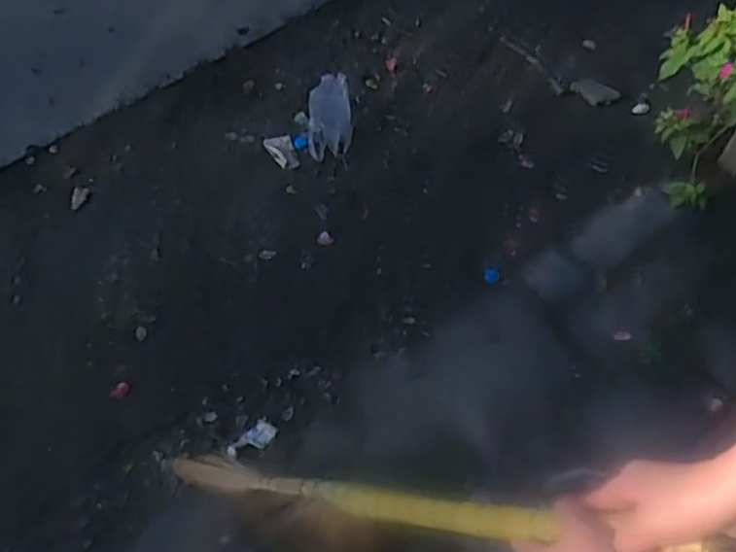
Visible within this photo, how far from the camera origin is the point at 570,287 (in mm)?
1422

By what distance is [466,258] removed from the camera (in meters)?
1.440

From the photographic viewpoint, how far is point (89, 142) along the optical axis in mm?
1645

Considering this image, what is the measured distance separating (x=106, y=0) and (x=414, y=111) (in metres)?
0.918

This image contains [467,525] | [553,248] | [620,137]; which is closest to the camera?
[467,525]

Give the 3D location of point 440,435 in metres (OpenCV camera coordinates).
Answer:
(0.133, 0.292, 1.199)

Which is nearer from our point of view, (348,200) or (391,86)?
(348,200)

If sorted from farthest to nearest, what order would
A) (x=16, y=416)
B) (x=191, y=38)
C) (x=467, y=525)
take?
(x=191, y=38), (x=16, y=416), (x=467, y=525)

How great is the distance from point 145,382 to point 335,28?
1.107 meters

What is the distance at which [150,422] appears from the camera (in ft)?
4.156

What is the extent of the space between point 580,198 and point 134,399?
1.070 metres

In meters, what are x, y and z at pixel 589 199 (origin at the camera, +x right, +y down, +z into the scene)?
(0.516, -0.177, 1.529)

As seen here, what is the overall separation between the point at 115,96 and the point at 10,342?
2.271ft

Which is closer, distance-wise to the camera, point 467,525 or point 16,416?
point 467,525

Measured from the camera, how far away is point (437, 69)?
5.712 ft

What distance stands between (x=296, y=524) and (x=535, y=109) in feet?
3.826

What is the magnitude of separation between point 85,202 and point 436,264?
84.7 centimetres

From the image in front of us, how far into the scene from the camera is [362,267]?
1.435m

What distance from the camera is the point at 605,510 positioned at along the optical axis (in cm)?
53.5

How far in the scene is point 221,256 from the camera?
4.805 feet

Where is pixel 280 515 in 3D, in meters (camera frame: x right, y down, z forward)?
(-0.151, 0.414, 1.135)

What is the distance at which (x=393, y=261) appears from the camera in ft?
4.723

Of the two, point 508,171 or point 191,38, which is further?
point 191,38
